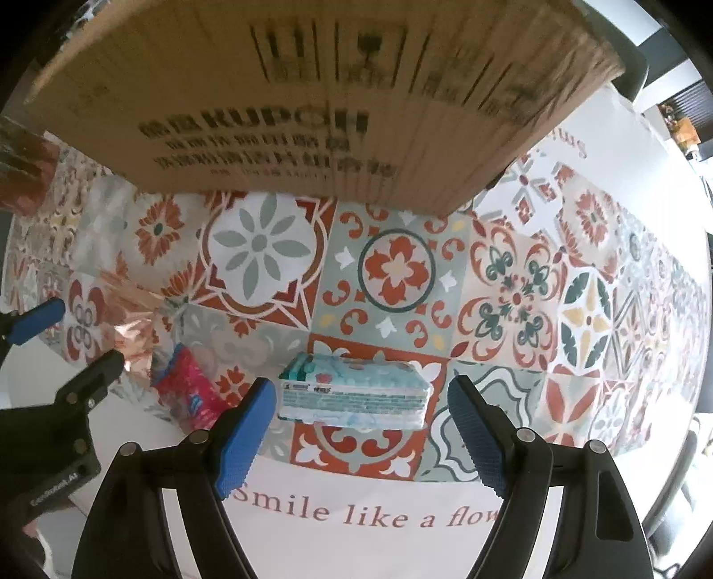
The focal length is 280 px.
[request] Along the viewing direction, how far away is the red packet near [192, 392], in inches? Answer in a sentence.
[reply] From where the picture was taken, the red packet near [192, 392] is about 5.6 inches away.
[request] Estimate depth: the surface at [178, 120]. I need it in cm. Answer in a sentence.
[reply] From the lens, the surface at [178, 120] is about 7.4 centimeters away.
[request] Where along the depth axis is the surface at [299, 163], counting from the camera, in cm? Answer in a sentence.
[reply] The surface at [299, 163] lies at roughly 11.9 centimeters from the camera.
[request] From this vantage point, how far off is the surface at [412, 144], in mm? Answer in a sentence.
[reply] The surface at [412, 144] lies at roughly 92 millimeters from the camera.
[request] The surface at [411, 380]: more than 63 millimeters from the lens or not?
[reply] yep
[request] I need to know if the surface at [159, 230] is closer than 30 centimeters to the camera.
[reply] yep
